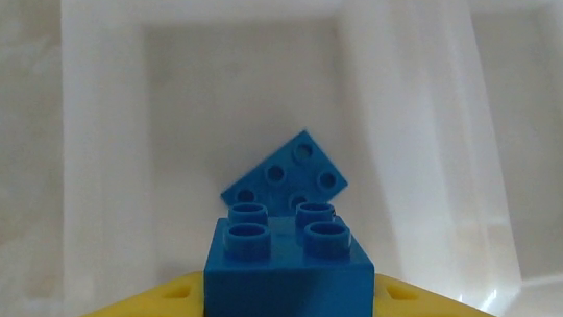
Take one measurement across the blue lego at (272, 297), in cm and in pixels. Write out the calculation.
True size: about 3.0 cm
Opposite edges: (204, 297), (372, 297)
Apparent size = 372 - 204 = 168 px
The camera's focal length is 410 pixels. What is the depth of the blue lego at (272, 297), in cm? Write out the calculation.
Distance from the camera = focal length * true size / apparent size = 410 * 3.0 / 168 = 7.3 cm
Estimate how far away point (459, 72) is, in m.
0.134
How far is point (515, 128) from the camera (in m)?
0.221
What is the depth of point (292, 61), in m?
0.209
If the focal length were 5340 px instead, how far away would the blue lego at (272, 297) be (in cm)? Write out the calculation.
Distance from the camera = focal length * true size / apparent size = 5340 * 3.0 / 168 = 95.4 cm
